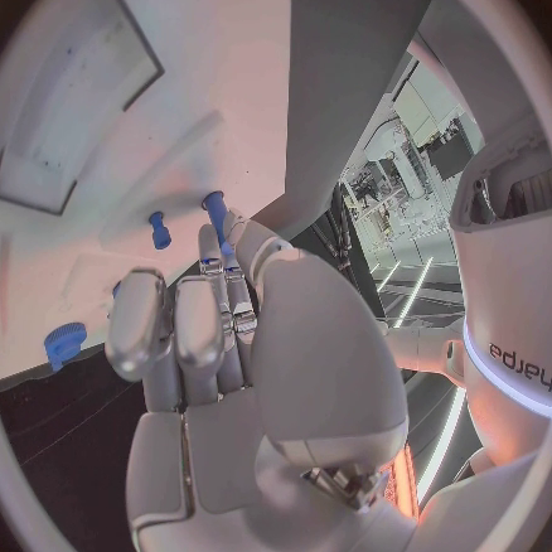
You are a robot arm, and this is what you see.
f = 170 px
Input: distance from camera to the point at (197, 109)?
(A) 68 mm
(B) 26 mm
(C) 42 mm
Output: (A) 68 mm
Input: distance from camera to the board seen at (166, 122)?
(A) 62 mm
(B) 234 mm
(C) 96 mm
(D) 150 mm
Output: (A) 62 mm
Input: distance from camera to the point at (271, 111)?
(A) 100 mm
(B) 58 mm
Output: (A) 100 mm
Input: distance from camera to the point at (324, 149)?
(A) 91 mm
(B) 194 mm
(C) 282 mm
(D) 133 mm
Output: (B) 194 mm
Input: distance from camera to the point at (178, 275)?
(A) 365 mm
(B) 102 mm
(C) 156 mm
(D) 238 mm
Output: (D) 238 mm
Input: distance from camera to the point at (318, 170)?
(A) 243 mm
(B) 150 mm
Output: (A) 243 mm
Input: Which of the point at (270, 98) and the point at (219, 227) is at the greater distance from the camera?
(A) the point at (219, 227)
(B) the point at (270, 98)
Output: (A) the point at (219, 227)
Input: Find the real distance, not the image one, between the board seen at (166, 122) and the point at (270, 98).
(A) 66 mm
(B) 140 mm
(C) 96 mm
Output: (A) 66 mm
